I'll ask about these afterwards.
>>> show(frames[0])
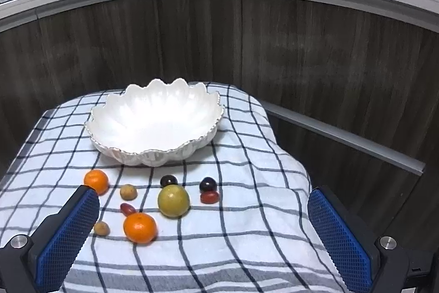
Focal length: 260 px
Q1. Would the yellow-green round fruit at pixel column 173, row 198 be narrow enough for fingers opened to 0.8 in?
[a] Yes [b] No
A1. [b]

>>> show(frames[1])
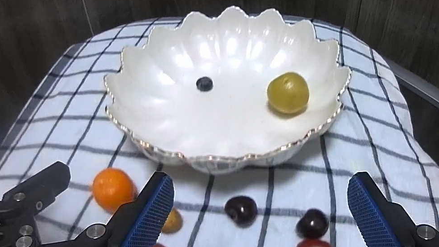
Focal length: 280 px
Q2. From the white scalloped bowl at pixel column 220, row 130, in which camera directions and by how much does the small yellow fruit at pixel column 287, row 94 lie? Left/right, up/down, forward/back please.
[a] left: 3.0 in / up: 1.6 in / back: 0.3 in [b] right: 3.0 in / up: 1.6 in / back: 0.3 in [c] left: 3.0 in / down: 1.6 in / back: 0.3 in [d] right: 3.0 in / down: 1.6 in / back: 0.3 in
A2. [b]

